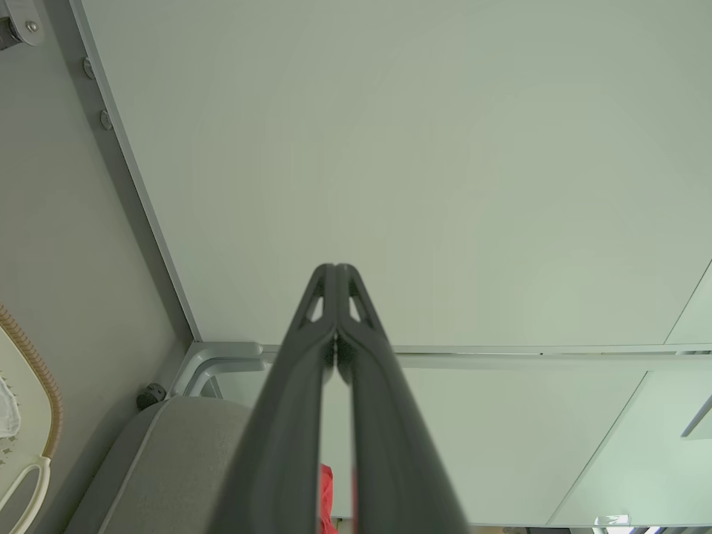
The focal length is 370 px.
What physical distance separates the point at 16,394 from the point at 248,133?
0.494m

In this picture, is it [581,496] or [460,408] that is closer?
[460,408]

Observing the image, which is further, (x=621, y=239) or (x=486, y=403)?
(x=486, y=403)

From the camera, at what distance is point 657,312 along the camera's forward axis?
79.5 centimetres

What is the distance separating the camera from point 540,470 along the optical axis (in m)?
1.118

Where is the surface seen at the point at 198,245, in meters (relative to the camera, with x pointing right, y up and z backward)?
(-0.335, 0.046, -0.750)

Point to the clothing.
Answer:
(325, 496)

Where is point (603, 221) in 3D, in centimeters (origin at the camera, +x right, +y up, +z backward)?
(43.7, 8.1, -66.5)

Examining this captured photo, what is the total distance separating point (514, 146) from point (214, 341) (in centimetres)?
80.6

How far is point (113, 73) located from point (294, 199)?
370 mm

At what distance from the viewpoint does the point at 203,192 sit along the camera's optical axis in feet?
2.226

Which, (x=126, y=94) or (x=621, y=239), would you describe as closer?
(x=126, y=94)

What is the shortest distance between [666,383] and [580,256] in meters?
0.434

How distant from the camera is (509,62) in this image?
52.8 cm

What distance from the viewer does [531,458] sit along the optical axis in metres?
1.081

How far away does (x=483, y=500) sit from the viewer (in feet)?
4.083

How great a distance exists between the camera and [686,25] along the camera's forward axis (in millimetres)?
485

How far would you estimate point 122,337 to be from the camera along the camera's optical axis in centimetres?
71.7
